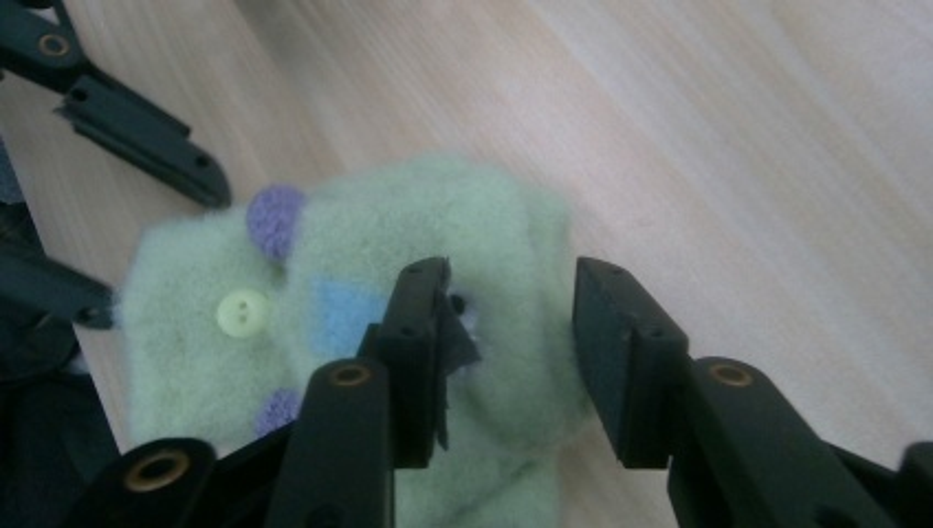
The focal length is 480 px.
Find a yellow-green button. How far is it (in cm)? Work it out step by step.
Pixel: (245, 304)
Opposite edges: (235, 335), (250, 291)
Size in pixels = √((250 - 235)² + (335 - 291)²) = 46 px
True size ≈ 1.0 cm
Depth = focal length × true size / size in pixels = 480 × 1.0 / 46 = 10.4 cm
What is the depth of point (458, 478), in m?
0.11
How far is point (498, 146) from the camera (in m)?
0.15
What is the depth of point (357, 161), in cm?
15.8
